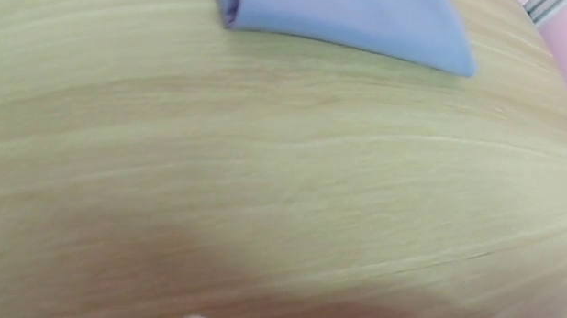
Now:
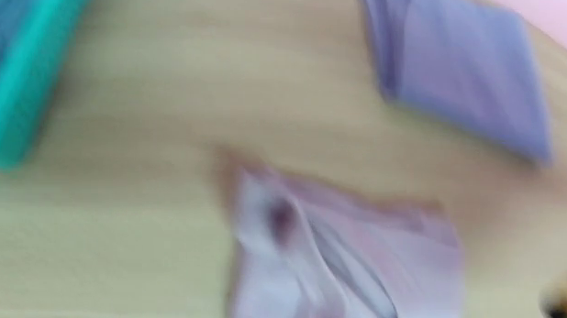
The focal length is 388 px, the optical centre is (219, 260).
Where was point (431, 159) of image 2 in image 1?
[308, 88]
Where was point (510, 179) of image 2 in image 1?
[427, 98]
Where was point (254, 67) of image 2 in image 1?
[65, 36]
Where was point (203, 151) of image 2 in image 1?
[4, 142]
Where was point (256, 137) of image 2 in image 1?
[63, 110]
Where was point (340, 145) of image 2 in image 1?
[173, 93]
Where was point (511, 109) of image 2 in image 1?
[408, 16]
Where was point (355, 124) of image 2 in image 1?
[192, 66]
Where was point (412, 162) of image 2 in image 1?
[279, 95]
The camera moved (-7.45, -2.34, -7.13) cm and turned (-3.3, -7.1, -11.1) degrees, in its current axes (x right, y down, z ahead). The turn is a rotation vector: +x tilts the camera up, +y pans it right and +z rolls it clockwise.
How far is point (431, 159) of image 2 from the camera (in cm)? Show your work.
Same point in image 1: (308, 88)
Lens distortion: too large to triangulate
Estimated depth ~ 28.5 cm
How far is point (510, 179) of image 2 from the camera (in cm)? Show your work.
Same point in image 1: (427, 98)
Lens distortion: too large to triangulate
Estimated depth ~ 29.1 cm
